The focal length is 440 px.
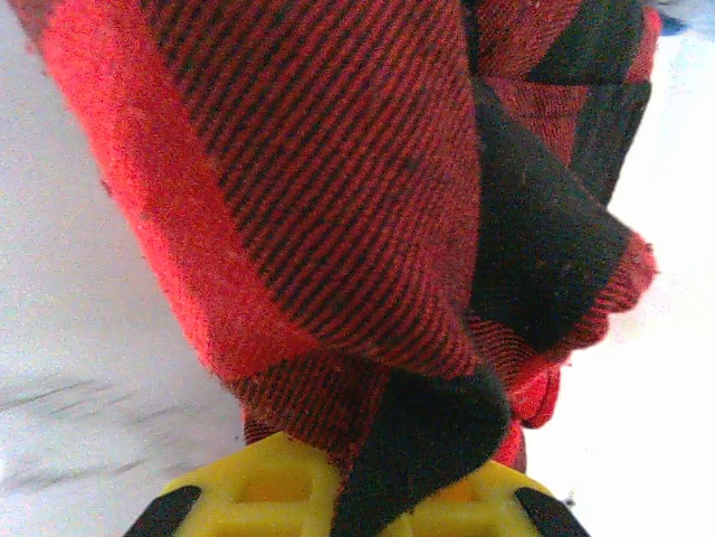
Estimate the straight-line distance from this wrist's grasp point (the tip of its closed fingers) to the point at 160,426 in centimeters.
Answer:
6.8

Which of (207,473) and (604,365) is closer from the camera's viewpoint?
(207,473)

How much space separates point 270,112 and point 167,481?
12.8 cm

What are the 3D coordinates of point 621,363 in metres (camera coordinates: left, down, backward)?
(-0.317, 0.109, -0.523)

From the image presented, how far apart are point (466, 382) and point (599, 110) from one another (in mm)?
71

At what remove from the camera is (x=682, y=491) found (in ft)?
1.585

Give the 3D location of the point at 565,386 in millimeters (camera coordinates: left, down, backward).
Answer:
(-201, 110, -422)

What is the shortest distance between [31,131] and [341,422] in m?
0.088

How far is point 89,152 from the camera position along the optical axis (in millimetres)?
100

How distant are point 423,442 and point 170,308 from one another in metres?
0.087

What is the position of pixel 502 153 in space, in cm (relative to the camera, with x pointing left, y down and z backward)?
(-2.2, -1.8, -6.7)

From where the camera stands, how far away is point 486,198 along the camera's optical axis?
67 mm

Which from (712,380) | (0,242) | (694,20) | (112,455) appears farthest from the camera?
(712,380)

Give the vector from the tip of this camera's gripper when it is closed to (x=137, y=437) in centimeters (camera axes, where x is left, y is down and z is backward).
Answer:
(6.3, 1.1, -3.0)

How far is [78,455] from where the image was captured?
0.113m

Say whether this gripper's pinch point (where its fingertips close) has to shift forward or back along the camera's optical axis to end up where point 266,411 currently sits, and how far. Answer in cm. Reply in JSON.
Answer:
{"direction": "back", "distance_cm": 2.3}

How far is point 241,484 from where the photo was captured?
0.217ft

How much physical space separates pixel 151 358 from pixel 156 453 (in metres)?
0.030

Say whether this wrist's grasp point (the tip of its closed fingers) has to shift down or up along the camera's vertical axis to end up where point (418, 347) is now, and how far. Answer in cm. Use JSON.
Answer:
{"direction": "up", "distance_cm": 2.6}

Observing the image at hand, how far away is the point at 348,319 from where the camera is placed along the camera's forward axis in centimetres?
5.6

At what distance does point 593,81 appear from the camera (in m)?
0.091

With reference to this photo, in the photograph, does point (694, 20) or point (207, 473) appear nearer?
point (207, 473)

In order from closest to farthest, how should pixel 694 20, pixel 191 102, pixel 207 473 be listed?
pixel 191 102, pixel 207 473, pixel 694 20

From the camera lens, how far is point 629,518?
520 mm

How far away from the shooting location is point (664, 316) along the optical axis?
49.1 centimetres

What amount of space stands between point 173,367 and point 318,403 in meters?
0.076

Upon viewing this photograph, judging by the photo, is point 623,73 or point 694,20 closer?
point 623,73
